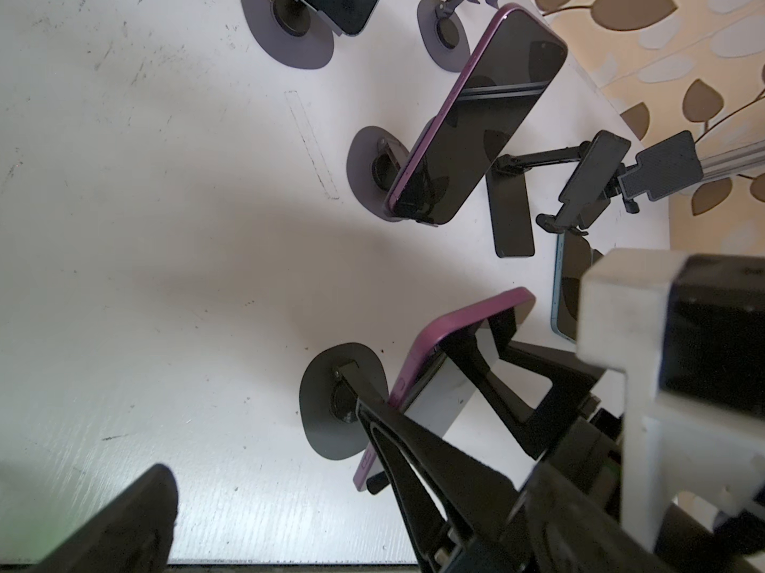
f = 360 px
Question: quick check: the stand near column 365, row 179 left or right of the tool tip
Return JSON.
Answer: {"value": "right"}

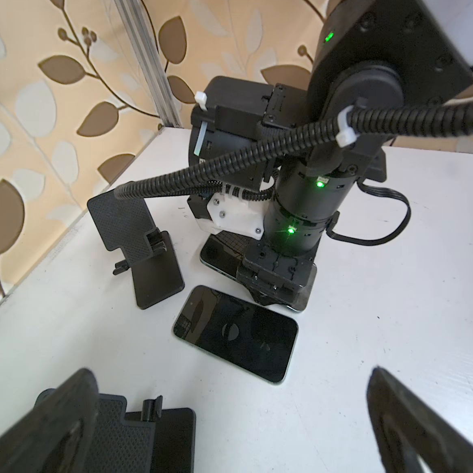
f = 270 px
Question: quick check: the spare stand near column 134, row 433 left or right of the tool tip
Return JSON.
Answer: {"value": "left"}

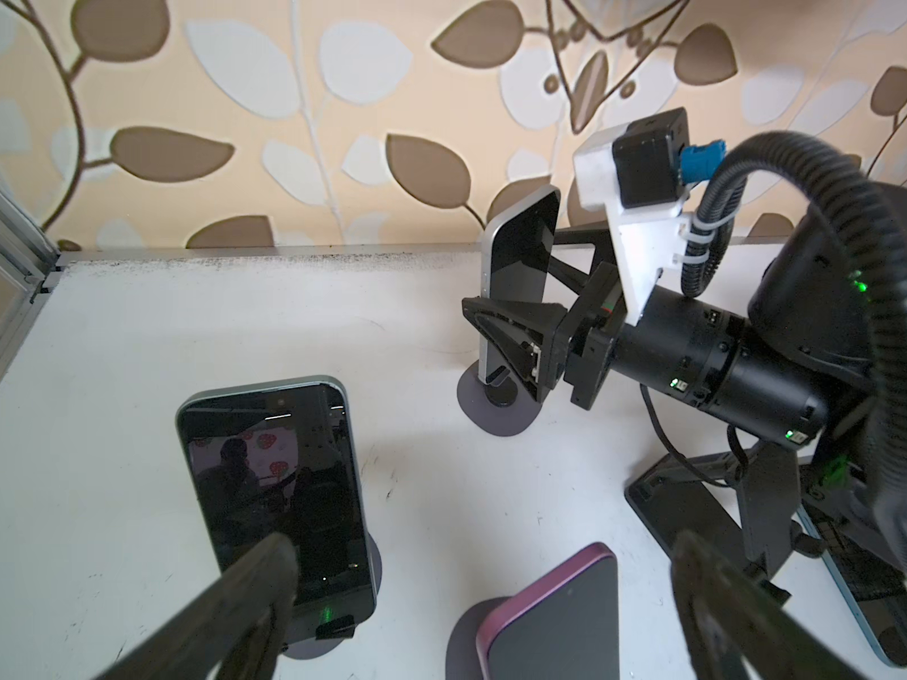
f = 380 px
Question: quick check: the purple-edged phone near column 555, row 612 left or right of the tool tip
Return JSON.
Answer: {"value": "right"}

